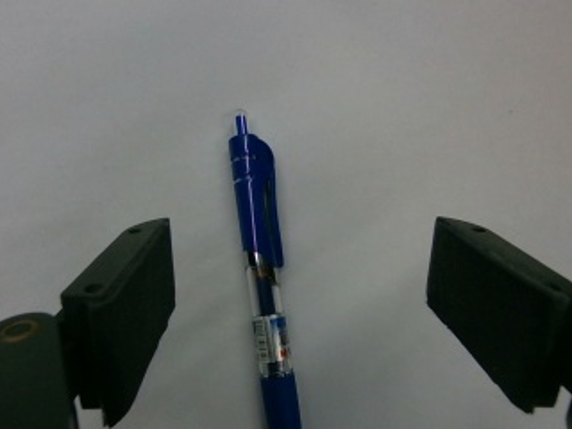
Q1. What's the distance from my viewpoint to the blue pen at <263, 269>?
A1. 137 mm

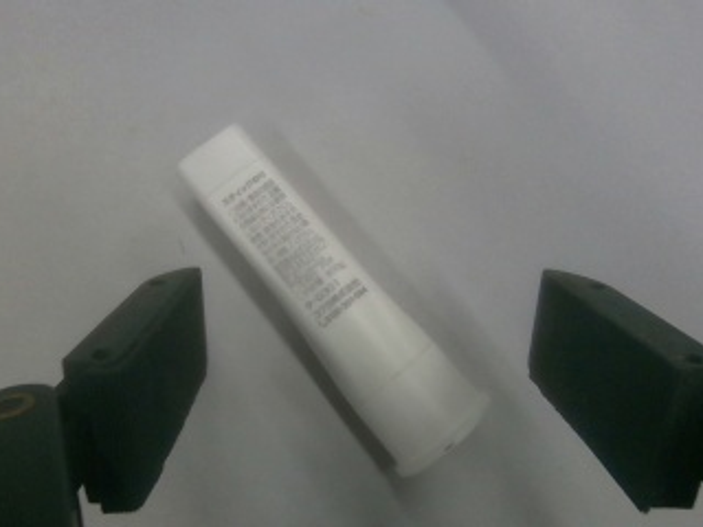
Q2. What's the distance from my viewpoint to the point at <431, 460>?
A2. 99 mm

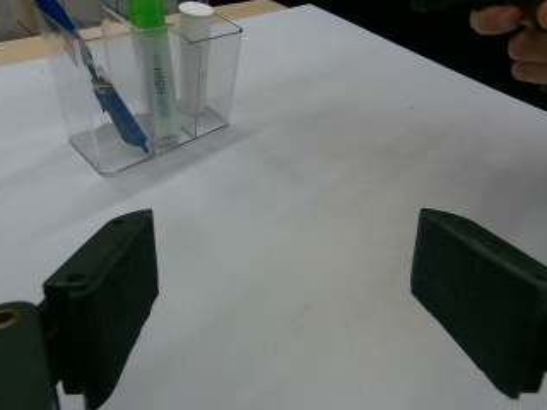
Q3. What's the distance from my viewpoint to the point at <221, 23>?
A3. 291 mm

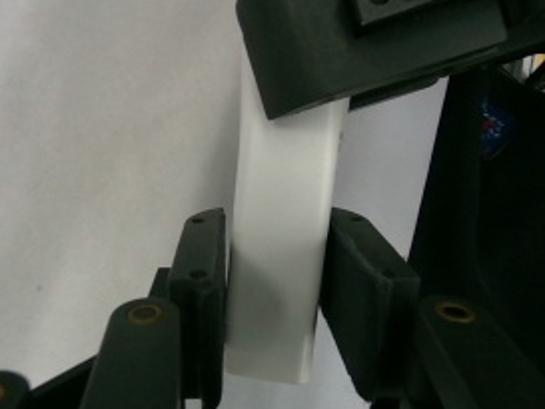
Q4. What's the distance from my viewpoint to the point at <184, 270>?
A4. 77 mm

